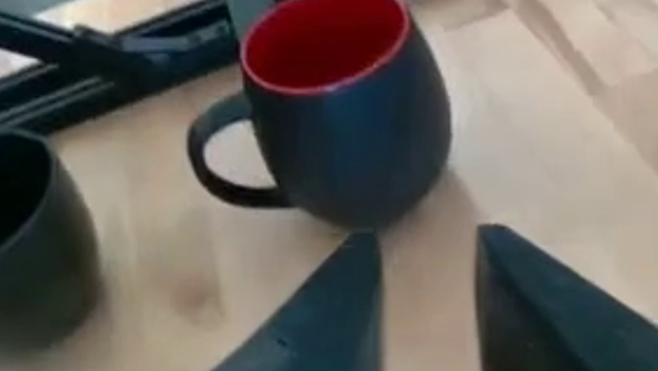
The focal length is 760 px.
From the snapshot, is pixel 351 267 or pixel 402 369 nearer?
pixel 351 267

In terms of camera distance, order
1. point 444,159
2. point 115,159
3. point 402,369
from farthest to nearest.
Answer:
point 115,159 → point 444,159 → point 402,369

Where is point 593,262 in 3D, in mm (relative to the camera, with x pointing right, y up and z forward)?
(128, -37, 365)

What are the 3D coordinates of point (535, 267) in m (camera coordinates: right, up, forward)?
(0.025, -0.010, 0.093)

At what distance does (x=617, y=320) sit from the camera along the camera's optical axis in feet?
0.255

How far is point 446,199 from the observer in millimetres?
418

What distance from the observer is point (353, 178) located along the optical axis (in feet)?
1.207

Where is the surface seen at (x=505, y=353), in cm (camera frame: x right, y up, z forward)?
(2.1, -2.0, 9.1)

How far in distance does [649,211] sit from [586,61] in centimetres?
12.4

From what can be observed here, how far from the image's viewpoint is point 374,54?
407 mm

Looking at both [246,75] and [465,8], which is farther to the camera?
[465,8]

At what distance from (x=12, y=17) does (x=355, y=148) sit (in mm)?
289

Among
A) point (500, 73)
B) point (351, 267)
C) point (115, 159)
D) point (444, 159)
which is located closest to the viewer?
point (351, 267)

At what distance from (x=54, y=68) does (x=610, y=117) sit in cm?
39.8

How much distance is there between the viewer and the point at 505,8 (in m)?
0.520

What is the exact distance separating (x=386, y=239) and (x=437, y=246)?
2.9 cm

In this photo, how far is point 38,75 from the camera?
22.68 inches

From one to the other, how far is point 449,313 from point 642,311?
3.47 inches

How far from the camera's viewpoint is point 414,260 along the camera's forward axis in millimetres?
396

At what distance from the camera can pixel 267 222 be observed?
0.444m

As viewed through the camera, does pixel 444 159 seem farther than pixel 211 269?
No

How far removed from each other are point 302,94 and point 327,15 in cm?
7.7

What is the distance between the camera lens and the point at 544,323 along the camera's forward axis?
0.078 metres
